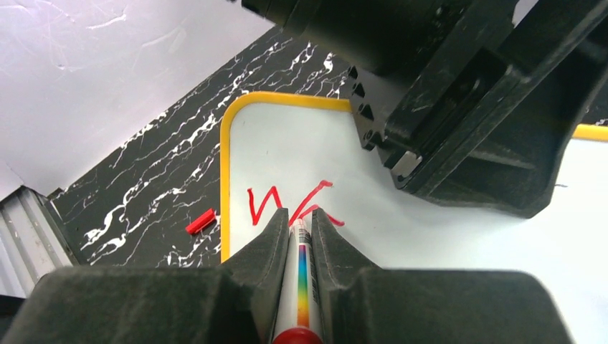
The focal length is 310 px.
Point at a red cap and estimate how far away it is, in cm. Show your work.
Location: (206, 218)
Opposite edges: (188, 232), (214, 212)
Size in pixels = sqrt((214 - 188)**2 + (232 - 212)**2) = 33 px
Physical size ~ 4.0 cm
Distance from the camera = focal length * physical size / size in pixels = 310 * 4.0 / 33 = 37.6 cm
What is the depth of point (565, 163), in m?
0.135
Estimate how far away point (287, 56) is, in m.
0.571
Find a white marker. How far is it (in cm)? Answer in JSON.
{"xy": [298, 327], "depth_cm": 7.4}
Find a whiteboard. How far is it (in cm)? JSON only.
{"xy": [296, 150], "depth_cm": 17.2}
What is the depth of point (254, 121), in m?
0.174
